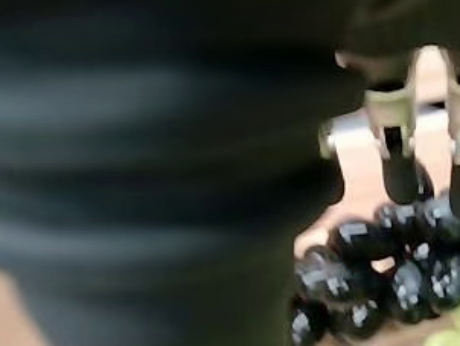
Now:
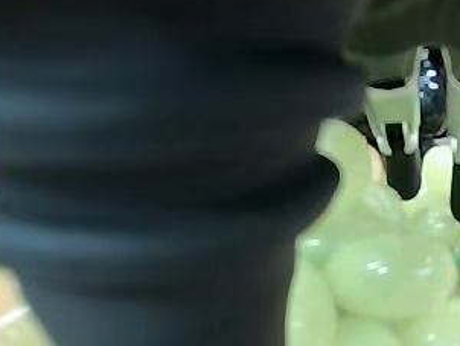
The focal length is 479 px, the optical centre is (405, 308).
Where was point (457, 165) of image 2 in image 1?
on the gripper
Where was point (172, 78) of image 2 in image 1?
on the gripper
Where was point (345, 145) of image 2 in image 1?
out of view
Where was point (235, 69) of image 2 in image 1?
on the gripper
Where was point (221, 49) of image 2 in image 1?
on the gripper
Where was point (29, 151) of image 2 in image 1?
on the gripper
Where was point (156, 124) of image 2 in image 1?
on the gripper
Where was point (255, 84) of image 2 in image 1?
on the gripper
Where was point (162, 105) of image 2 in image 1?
on the gripper
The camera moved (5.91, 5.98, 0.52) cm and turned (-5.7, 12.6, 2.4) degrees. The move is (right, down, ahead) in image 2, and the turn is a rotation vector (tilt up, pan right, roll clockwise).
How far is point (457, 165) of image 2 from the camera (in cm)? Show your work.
Match in image 1: it moves with the camera, so can't triangulate
Depth by eye ≈ 15.6 cm
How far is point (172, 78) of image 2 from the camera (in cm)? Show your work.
Match in image 1: it moves with the camera, so can't triangulate
Depth by eye ≈ 4.1 cm
